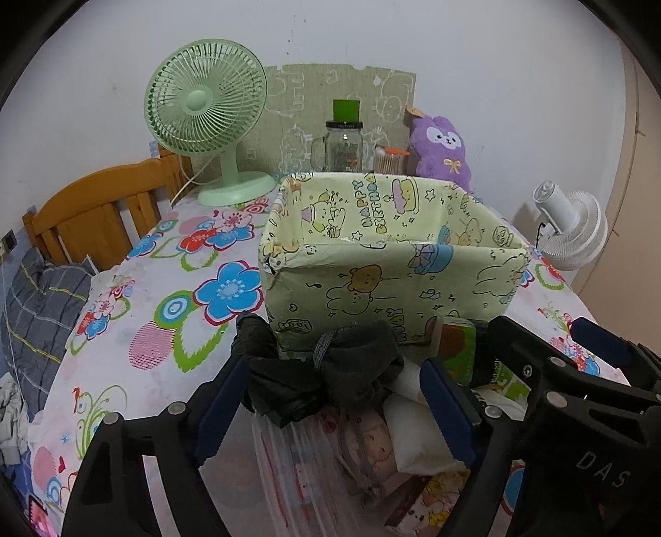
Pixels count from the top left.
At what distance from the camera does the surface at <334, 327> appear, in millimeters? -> 176 mm from the camera.
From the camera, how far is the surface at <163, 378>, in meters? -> Looks like 0.17 m.
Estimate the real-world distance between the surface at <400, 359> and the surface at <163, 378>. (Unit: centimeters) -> Estimated: 19 cm.
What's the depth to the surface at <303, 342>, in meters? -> That's 0.19 m.
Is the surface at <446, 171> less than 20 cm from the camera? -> No
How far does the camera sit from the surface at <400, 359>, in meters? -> About 0.15 m.
